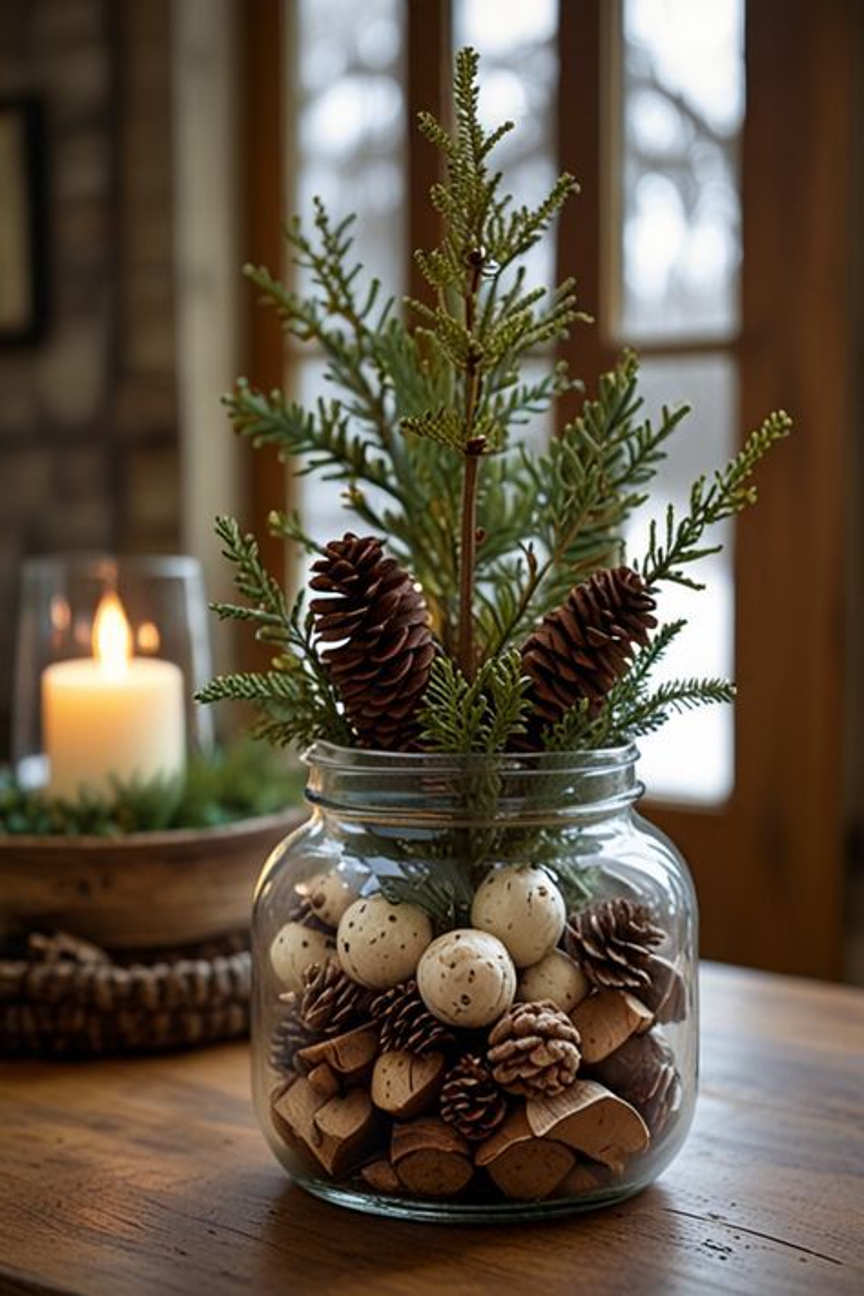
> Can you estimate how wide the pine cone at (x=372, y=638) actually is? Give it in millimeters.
38 millimeters
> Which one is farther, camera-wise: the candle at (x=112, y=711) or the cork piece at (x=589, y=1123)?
The candle
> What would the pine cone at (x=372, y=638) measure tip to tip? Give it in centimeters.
7.7 centimeters
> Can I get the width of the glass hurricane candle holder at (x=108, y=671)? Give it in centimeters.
9.0 centimeters
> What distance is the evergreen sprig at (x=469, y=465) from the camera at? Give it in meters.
0.905 meters
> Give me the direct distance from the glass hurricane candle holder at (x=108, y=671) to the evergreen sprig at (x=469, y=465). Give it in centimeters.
37.3 centimeters
